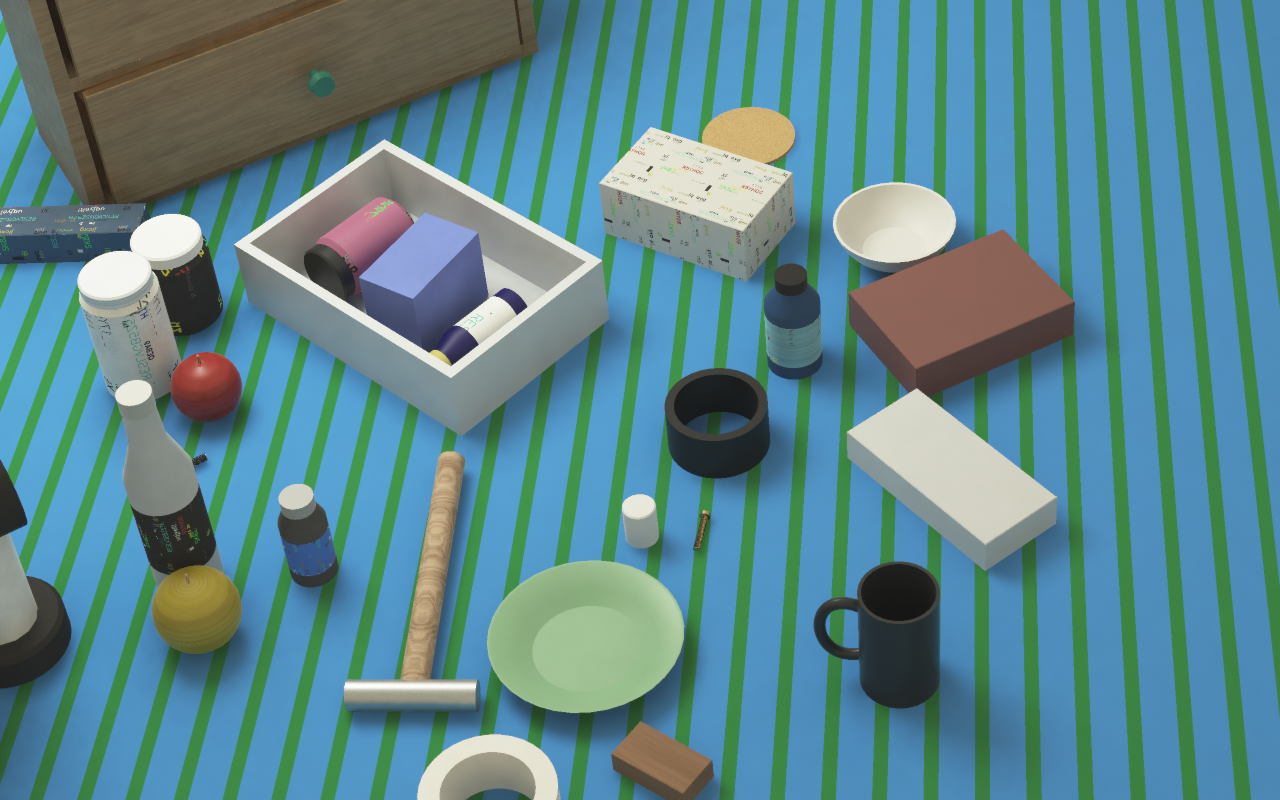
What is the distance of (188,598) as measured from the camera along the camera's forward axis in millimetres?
2127

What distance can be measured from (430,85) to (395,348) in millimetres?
459

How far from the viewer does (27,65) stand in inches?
101.60

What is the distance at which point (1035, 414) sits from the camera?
2296mm

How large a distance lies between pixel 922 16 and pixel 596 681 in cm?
96.2

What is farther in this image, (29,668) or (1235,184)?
(1235,184)

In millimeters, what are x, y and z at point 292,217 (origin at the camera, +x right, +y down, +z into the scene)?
(-338, -178, 2469)

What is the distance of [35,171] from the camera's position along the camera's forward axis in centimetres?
266.6

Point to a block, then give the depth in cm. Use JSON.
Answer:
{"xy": [662, 764], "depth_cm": 202.1}

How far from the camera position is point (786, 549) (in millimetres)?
2203

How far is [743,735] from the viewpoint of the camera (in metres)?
2.063

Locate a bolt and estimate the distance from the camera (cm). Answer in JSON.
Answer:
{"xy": [701, 529], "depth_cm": 221.9}

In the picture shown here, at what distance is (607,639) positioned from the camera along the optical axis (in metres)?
2.142

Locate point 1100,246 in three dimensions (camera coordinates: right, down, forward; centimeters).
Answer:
(44.5, -14.8, 245.0)

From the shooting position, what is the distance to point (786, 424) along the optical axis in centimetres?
231.2

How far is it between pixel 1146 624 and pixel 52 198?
122.1 centimetres

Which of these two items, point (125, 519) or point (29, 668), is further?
point (125, 519)

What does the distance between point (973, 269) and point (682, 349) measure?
0.283 m

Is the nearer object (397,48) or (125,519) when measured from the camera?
(125,519)
